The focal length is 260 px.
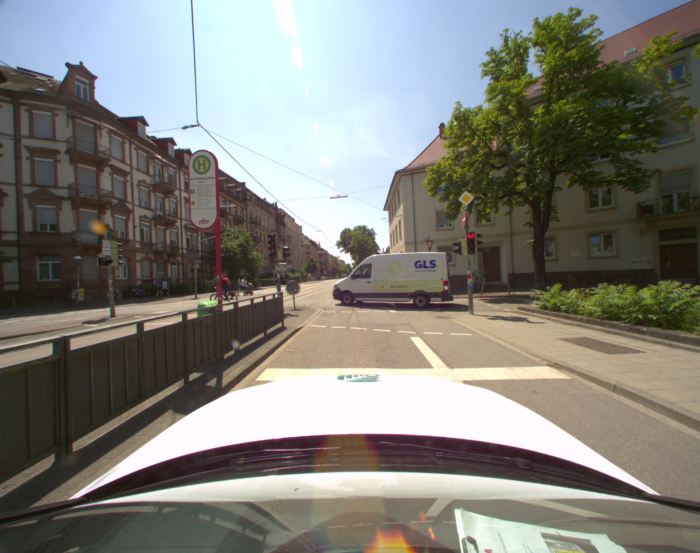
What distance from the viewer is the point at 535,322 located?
301 inches

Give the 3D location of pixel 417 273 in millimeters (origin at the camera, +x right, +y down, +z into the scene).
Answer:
(2873, -60, 12007)

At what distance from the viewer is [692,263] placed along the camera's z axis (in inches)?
573

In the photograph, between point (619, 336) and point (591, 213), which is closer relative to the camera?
point (619, 336)

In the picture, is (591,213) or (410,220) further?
(410,220)

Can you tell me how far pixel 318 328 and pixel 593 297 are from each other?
747cm

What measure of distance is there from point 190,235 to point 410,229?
93.3 ft

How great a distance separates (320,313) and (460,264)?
49.0ft

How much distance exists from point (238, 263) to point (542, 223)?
33.4 meters

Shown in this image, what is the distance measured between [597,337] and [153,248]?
115ft

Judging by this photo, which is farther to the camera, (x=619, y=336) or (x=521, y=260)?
(x=521, y=260)

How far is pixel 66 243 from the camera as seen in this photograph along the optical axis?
67.9 feet

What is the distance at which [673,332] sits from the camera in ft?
16.1

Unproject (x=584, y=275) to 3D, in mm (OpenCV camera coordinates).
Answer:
(15215, 41, 17376)

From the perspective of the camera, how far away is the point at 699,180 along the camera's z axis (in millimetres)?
14146

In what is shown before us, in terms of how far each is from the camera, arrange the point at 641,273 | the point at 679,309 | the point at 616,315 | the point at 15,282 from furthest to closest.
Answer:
the point at 15,282 > the point at 641,273 > the point at 616,315 > the point at 679,309

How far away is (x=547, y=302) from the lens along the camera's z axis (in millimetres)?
8364

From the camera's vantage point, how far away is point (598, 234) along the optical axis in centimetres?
1699

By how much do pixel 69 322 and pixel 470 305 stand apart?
54.4 feet

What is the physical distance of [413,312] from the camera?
36.2ft

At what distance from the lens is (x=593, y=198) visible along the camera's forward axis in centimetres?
1739

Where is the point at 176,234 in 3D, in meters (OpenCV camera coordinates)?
(-21.59, -4.85, 31.66)

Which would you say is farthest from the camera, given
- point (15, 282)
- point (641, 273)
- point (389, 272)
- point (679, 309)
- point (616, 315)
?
point (15, 282)
